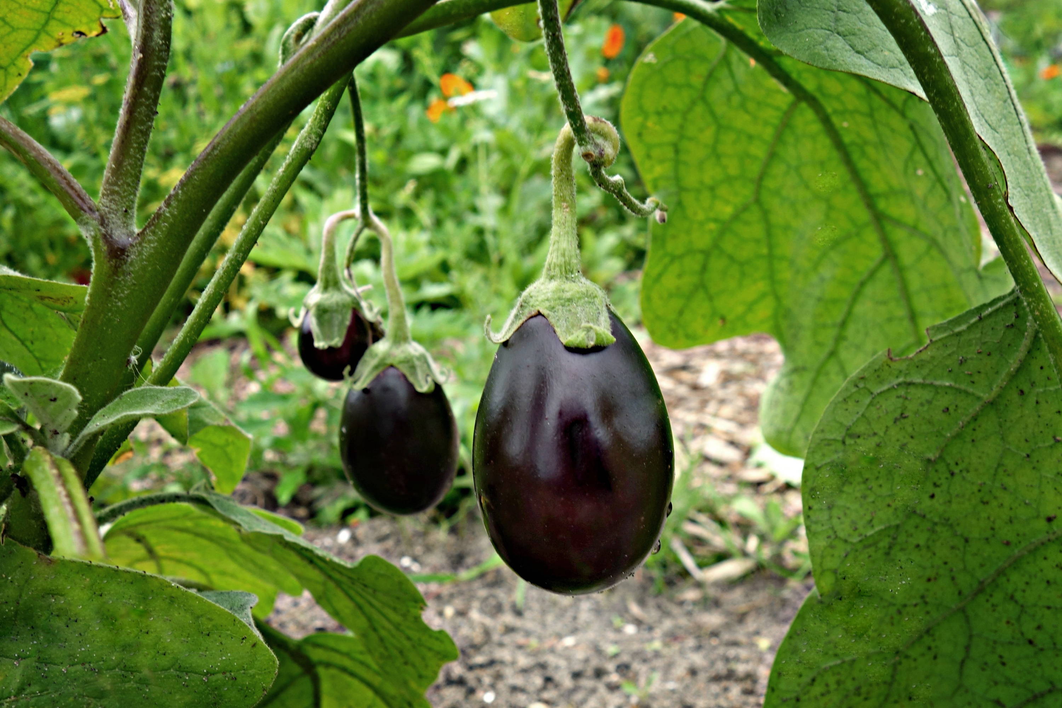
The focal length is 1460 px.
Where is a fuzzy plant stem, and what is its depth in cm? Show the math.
Location: (228, 266)
Edge pixels: (88, 486), (343, 82)
Size in pixels = sqrt((343 - 88)^2 + (486 - 82)^2) = 478 px
Actual size ≈ 20.2 cm
Distance = focal length * actual size / size in pixels = 1460 * 20.2 / 478 = 61.7 cm
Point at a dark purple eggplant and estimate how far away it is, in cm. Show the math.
Location: (572, 459)
Edge pixels: (545, 318), (579, 592)
Size in pixels = sqrt((579 - 545)^2 + (592 - 318)^2) = 276 px
Actual size ≈ 10.1 cm
Distance = focal length * actual size / size in pixels = 1460 * 10.1 / 276 = 53.4 cm
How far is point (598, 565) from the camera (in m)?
0.534
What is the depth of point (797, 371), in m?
0.896
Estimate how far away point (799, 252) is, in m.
0.864
